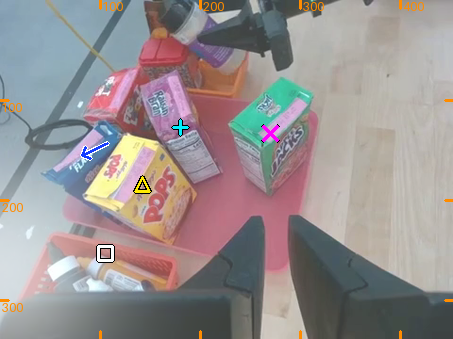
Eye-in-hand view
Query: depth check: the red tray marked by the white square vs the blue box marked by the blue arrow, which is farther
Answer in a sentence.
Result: From the camera's viewpoint, the farther of the red tray marked by the white square and the blue box marked by the blue arrow is the red tray.
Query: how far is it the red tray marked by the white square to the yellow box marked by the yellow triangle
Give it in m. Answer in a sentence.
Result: The distance separating the red tray marked by the white square and the yellow box marked by the yellow triangle is roughly 0.116 meters.
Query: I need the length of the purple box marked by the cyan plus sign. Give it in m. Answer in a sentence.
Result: A ruler laid along the purple box marked by the cyan plus sign would read about 0.131 meters.
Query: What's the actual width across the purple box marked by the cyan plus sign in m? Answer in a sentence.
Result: From the image, the width of the purple box marked by the cyan plus sign is estimated at 0.040 meters.
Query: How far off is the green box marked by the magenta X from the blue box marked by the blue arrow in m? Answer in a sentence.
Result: Going straight from the blue box marked by the blue arrow to the green box marked by the magenta X covers 0.174 meters.
